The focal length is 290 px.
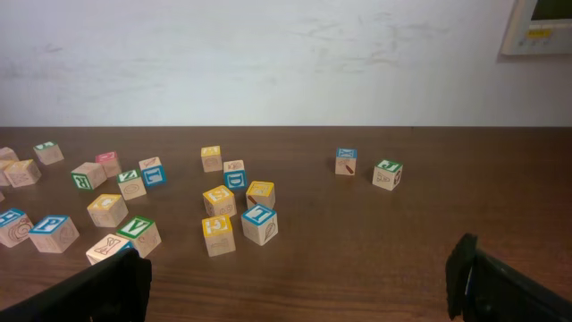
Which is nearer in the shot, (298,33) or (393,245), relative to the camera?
(393,245)

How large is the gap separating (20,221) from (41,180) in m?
0.158

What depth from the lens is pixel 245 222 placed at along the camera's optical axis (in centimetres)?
32.9

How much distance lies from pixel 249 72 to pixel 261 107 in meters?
0.078

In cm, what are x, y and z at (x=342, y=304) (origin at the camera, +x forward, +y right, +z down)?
(26.4, 5.4, 13.1)

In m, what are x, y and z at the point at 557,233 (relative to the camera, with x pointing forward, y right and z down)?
(0.329, 0.313, 0.083)

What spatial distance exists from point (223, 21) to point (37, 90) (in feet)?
1.527

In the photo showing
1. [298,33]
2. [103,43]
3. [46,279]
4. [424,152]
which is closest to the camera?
[46,279]

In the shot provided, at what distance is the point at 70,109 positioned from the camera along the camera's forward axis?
66.0 centimetres

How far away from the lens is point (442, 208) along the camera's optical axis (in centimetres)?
37.5

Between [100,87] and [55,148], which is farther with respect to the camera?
[100,87]

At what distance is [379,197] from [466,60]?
0.344 metres

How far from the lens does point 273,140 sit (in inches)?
22.40

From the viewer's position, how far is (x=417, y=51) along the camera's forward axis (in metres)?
0.537

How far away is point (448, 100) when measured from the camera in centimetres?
57.6

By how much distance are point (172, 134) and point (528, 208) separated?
0.616 meters

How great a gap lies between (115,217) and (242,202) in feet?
0.530

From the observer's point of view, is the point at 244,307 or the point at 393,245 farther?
the point at 393,245

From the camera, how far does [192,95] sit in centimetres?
61.8

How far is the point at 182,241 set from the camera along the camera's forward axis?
341mm

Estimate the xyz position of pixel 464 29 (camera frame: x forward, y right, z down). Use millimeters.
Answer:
(513, 323, -235)

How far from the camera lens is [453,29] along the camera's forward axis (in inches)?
20.26

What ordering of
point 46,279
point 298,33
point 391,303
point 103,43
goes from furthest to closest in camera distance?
1. point 103,43
2. point 298,33
3. point 46,279
4. point 391,303
